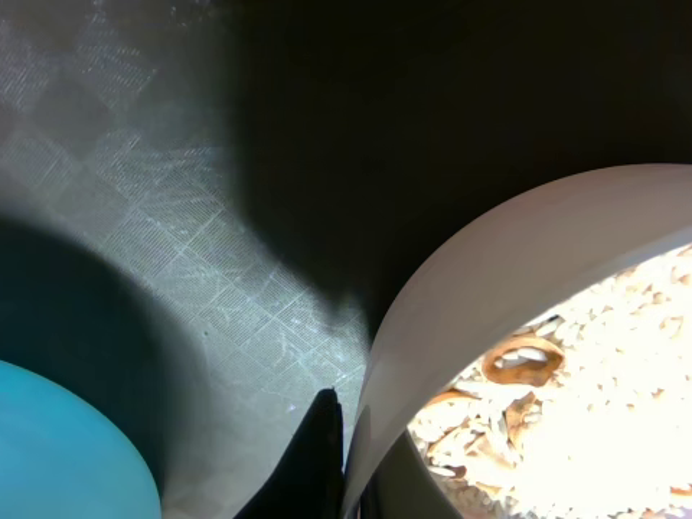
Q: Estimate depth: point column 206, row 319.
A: I'd say 108 millimetres.
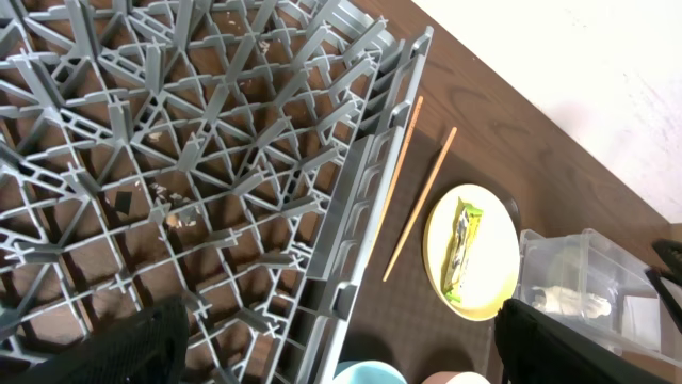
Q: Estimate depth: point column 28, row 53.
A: I'd say 270 millimetres.
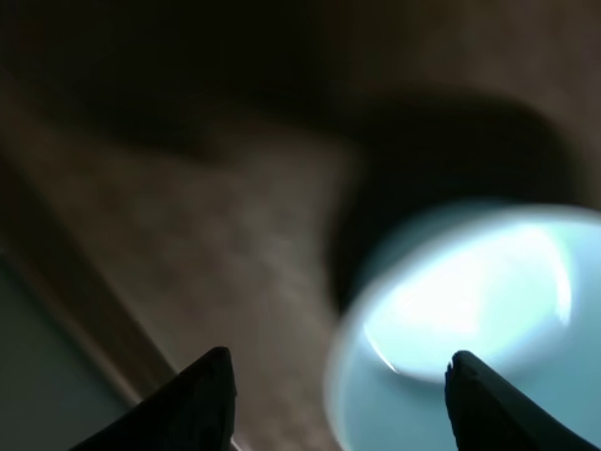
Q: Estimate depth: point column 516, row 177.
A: I'd say 146 millimetres.
